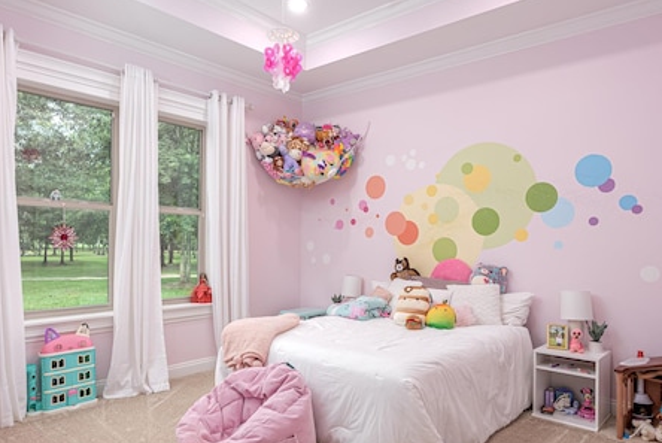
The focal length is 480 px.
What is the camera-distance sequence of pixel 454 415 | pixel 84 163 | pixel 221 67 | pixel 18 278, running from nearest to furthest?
pixel 454 415 < pixel 18 278 < pixel 84 163 < pixel 221 67

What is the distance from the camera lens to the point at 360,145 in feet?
15.6

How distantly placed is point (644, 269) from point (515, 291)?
85 centimetres

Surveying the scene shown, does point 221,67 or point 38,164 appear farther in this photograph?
point 221,67

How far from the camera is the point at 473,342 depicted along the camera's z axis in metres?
2.93

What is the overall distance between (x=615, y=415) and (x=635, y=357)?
423 millimetres

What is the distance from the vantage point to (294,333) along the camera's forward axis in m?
3.11

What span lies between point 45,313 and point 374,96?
3416mm

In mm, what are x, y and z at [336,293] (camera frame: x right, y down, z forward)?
(47, 735, 4836)

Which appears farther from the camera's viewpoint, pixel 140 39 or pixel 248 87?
pixel 248 87

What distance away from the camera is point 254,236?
4.69 meters

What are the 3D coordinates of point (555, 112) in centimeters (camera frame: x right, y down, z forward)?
(165, -79, 369)

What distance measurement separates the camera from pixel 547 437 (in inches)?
113

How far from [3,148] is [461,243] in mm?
3420

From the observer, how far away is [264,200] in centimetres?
482

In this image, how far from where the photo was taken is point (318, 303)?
496 cm

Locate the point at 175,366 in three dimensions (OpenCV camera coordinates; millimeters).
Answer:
(-1352, 1256, 3998)

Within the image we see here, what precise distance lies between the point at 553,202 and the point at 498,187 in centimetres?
42

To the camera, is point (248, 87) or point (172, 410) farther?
point (248, 87)

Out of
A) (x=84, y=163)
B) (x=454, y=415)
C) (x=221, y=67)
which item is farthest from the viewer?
(x=221, y=67)

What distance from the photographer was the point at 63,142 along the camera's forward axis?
11.7 ft

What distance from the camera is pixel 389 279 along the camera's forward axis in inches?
174

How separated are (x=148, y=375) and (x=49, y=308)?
894 mm
